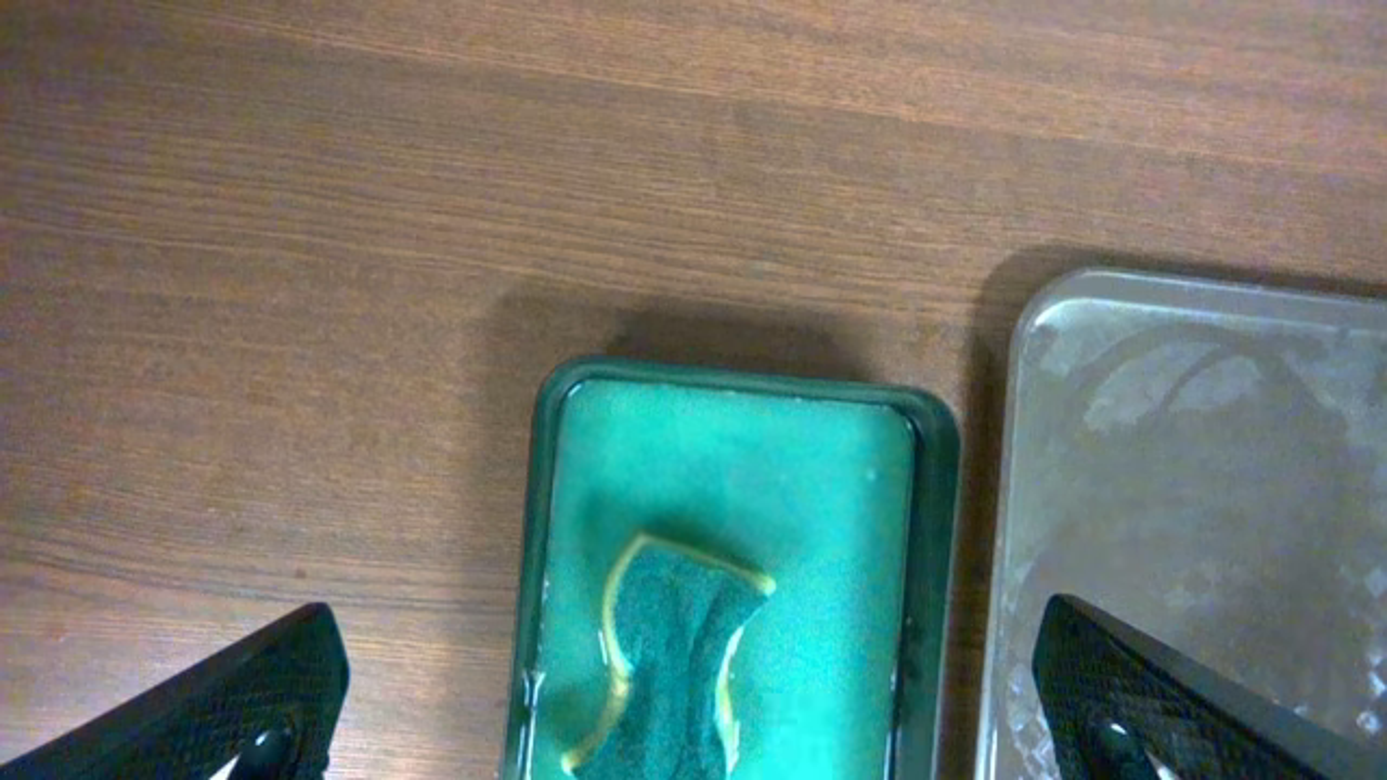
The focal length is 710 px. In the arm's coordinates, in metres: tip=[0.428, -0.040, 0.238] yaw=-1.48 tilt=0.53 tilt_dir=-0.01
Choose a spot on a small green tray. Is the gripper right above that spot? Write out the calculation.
Small green tray: pixel (913, 739)
Where the gripper would land: (659, 499)
Offset right in the picture ~ 0.119 m
Offset up in the picture ~ -0.108 m
Picture right, in the arm's axes = (cos(yaw), sin(yaw)) = (cos(-1.48), sin(-1.48)) = (0.091, -0.996)
Picture up, in the arm's axes = (-sin(yaw), cos(yaw)) = (0.996, 0.091)
Move = offset right * picture right + offset up * picture up = 0.119 * (0.091, -0.996) + (-0.108) * (0.996, 0.091) = (-0.097, -0.128) m
New position = tip + move = (0.428, -0.040) + (-0.097, -0.128) = (0.331, -0.168) m
Length of the move = sqrt((-0.097)**2 + (-0.128)**2) = 0.161 m
Lined up (within 0.02 m)? 0.161 >= 0.02, so no
